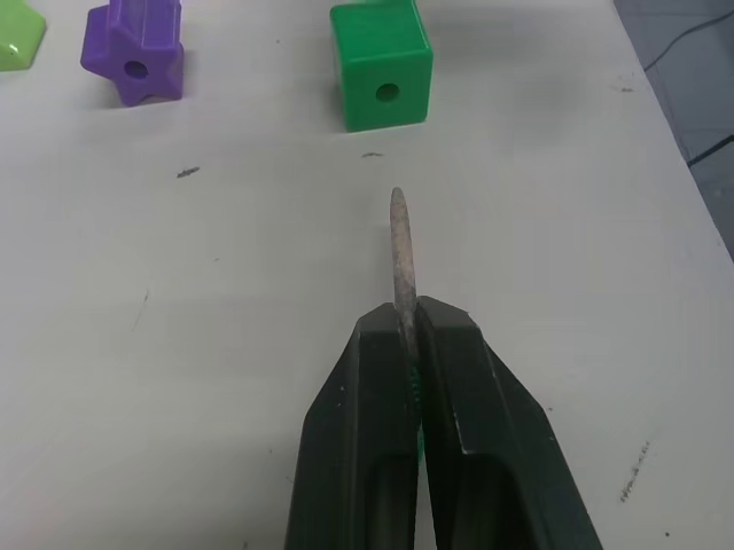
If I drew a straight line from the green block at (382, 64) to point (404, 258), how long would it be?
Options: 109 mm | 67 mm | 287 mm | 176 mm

67 mm

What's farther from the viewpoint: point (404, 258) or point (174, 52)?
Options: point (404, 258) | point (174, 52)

point (174, 52)

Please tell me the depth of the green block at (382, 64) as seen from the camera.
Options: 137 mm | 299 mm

137 mm

